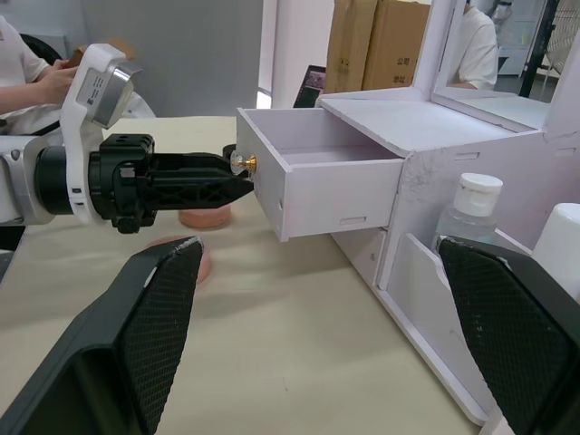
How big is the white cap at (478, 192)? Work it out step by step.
Actual span ≈ 2.4 cm
Endpoints: (472, 214), (483, 175)
Span in the image = √((483 − 472)² + (214 − 175)²) = 41 px
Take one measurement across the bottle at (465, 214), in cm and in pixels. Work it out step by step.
Actual span ≈ 2.9 cm
Endpoints: (444, 211), (495, 218)
Span in the image = √((495 − 444)² + (218 − 211)²) = 51 px
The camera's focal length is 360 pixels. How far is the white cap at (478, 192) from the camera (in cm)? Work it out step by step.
Distance from the camera = focal length × actual span / span in the image = 360 × 2.4 / 41 = 21.1 cm
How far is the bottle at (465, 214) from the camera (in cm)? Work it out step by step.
Distance from the camera = focal length × actual span / span in the image = 360 × 2.9 / 51 = 20.5 cm
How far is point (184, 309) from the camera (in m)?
0.086
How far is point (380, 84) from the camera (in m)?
0.612
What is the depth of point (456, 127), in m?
0.279
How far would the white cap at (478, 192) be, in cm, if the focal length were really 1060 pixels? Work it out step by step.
Distance from the camera = focal length × actual span / span in the image = 1060 × 2.4 / 41 = 62.0 cm
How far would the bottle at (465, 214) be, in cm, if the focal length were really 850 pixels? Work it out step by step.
Distance from the camera = focal length × actual span / span in the image = 850 × 2.9 / 51 = 48.3 cm
